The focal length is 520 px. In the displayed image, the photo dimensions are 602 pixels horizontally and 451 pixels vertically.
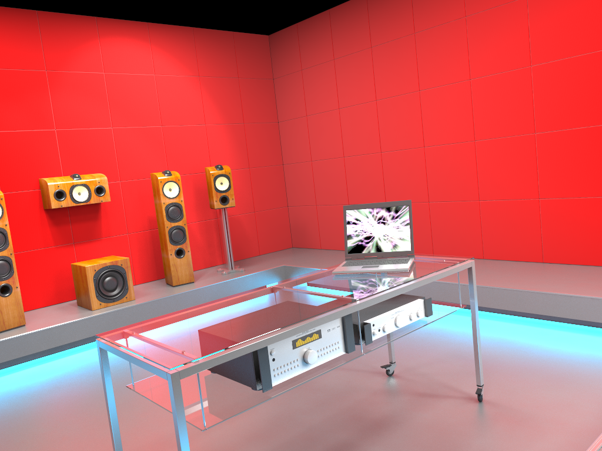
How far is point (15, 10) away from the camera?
14.1 ft

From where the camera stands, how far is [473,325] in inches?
95.9

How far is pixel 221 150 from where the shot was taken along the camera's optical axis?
562 cm

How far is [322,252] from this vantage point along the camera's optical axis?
5.72m

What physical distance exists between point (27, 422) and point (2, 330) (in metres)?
1.22

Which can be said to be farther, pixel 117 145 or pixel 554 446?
pixel 117 145

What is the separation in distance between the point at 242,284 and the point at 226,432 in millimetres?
2464

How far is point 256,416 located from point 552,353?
168 cm

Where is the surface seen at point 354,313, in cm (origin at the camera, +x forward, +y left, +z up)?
(213, -22, -36)

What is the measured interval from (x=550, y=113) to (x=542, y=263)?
114cm

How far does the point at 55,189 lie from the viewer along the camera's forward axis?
14.1 feet

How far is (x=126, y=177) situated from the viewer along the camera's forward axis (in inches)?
194

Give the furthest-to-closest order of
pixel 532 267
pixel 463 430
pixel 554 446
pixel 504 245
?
pixel 504 245
pixel 532 267
pixel 463 430
pixel 554 446

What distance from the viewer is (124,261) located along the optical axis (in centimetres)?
429

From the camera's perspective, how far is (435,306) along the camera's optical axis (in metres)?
2.42

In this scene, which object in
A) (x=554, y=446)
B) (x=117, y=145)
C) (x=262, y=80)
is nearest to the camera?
(x=554, y=446)

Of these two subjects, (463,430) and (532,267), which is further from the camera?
(532,267)

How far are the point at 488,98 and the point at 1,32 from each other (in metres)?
3.97

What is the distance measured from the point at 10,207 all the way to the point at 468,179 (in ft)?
12.5

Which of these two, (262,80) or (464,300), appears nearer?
(464,300)

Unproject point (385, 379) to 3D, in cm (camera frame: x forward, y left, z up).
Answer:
(283, -46, -84)

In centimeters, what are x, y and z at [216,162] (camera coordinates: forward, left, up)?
(558, 91, 67)

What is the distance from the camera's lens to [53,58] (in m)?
4.49
